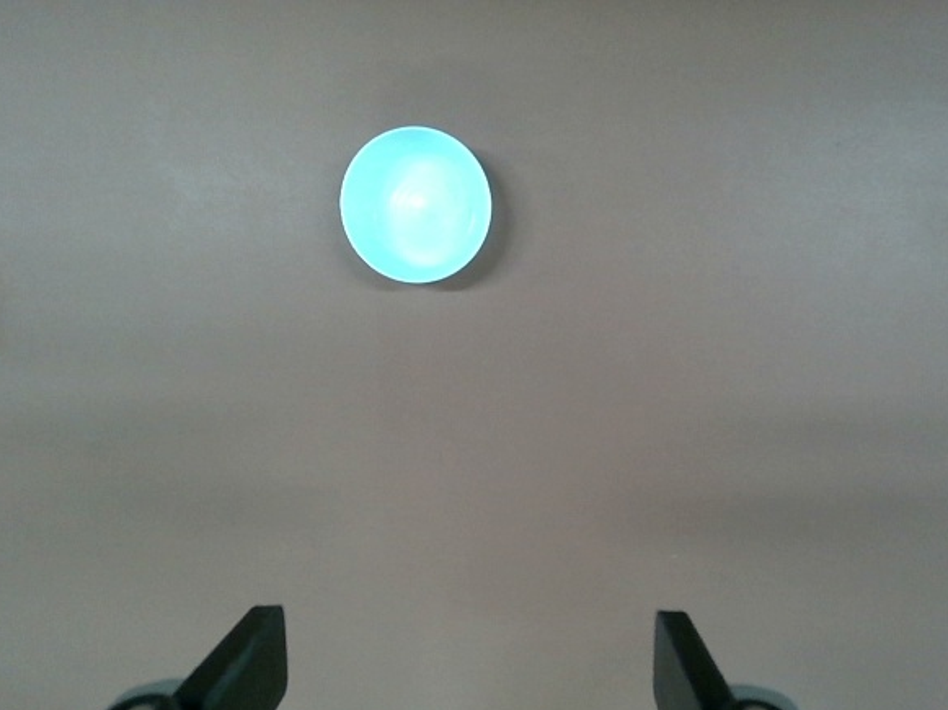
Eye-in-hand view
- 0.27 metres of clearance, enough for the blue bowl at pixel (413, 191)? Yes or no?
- yes
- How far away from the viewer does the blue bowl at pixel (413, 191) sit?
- 0.536 metres
